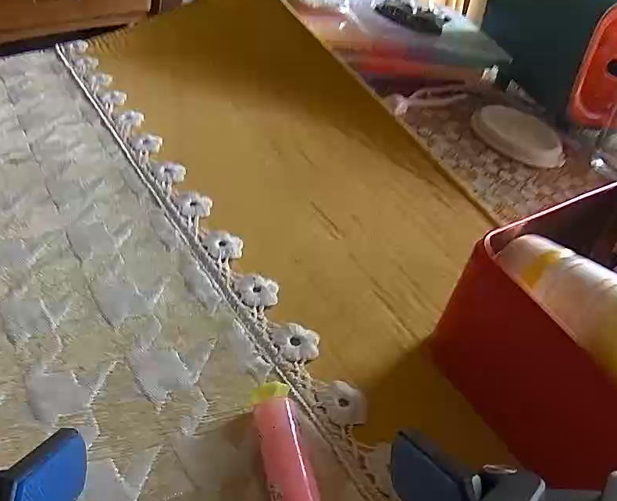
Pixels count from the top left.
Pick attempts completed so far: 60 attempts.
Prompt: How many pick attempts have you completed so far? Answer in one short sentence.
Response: I have completed 60 pick attempts so far.

Prompt: Which is the far one, the small tube at x=289, y=469 or pixel x=45, y=319?
Response: Pixel x=45, y=319.

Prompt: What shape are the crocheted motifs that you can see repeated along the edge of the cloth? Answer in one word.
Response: Flowers

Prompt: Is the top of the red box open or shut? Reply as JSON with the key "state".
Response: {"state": "open"}

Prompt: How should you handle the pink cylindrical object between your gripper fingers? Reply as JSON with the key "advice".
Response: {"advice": "Grip it gently around its sides and lift it straight up so you don't snag the lace."}

